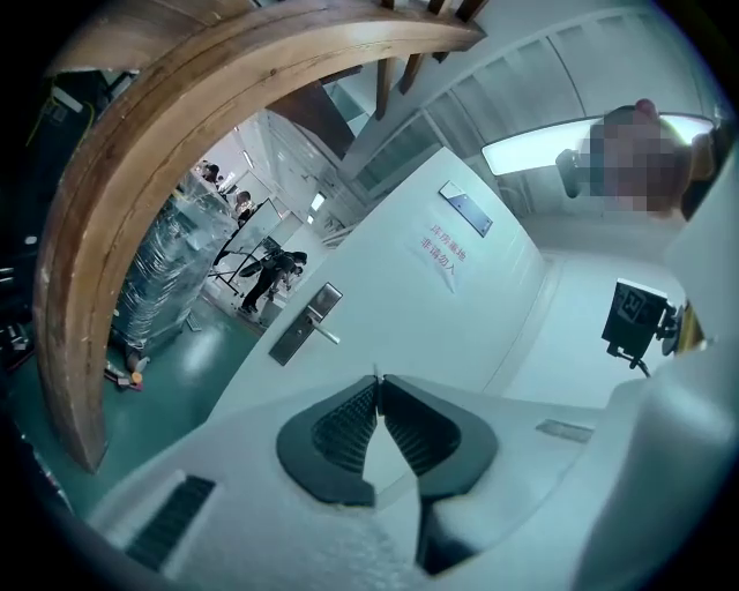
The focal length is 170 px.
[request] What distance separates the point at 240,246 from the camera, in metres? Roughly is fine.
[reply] 2.23
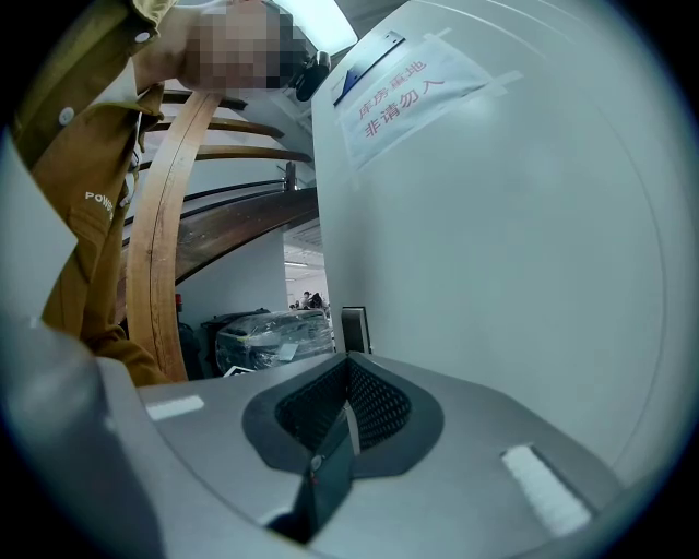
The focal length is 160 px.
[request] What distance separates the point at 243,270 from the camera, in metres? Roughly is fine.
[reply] 1.97
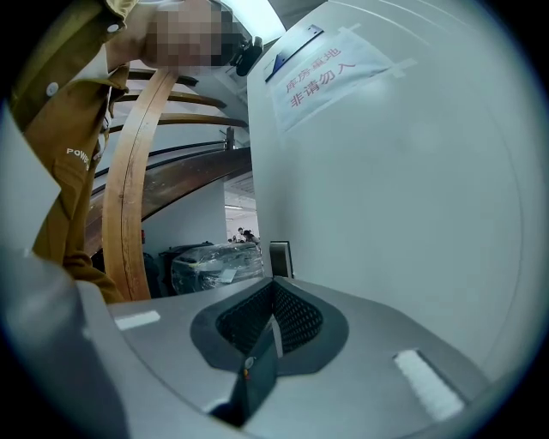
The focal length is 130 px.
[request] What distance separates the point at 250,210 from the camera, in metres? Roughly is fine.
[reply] 3.74
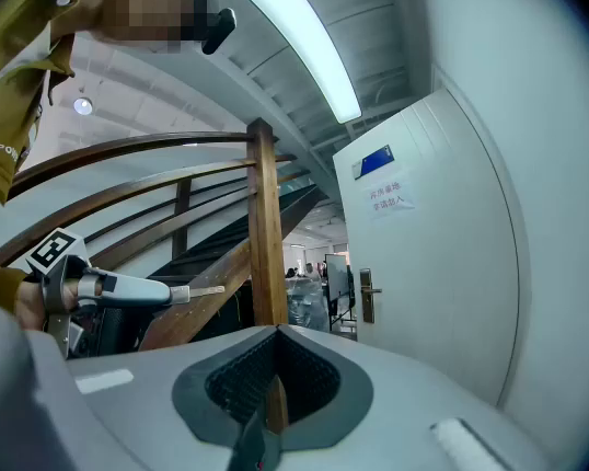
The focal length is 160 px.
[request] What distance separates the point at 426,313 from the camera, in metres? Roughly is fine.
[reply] 0.68
